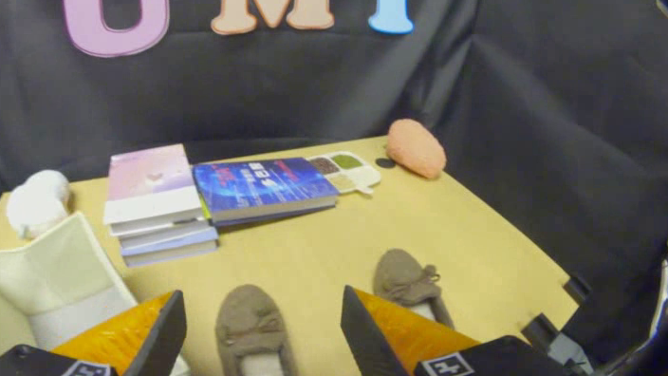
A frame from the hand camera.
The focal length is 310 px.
[request] depth of the spot at pixel 406,280
Use inches. Return JSON.
[reply] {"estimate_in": 15.4}
[request] How far from the spot at pixel 406,280 is the spot at pixel 38,12 in inches? Return JSON.
[reply] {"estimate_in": 41.1}
[request] Is the distance from the camera to the spot at pixel 269,365 greater than the distance to the spot at pixel 366,369? Return JSON.
[reply] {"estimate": true}
[request] What is the distance between the camera and the spot at pixel 167,7 in inches? Return JSON.
[reply] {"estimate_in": 22.5}
[request] Estimate depth: the spot at pixel 250,33. Use inches. Return JSON.
[reply] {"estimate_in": 28.3}
